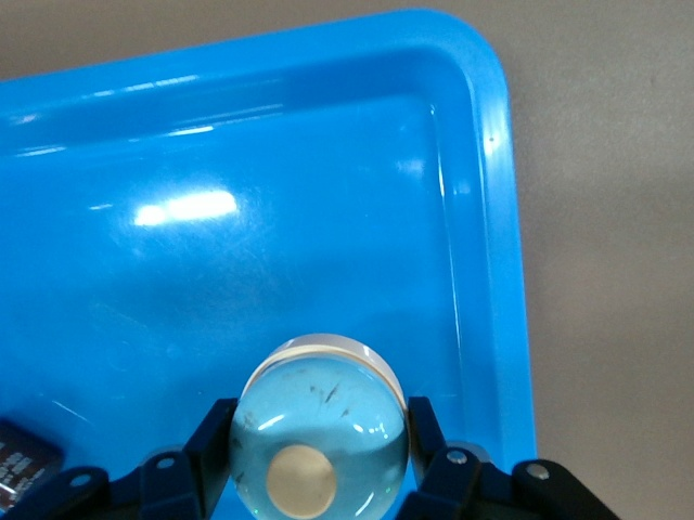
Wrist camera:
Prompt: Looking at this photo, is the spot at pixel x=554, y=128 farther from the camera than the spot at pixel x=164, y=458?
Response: yes

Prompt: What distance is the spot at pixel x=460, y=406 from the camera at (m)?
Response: 0.199 metres

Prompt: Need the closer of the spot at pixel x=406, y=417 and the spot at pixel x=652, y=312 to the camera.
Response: the spot at pixel x=406, y=417

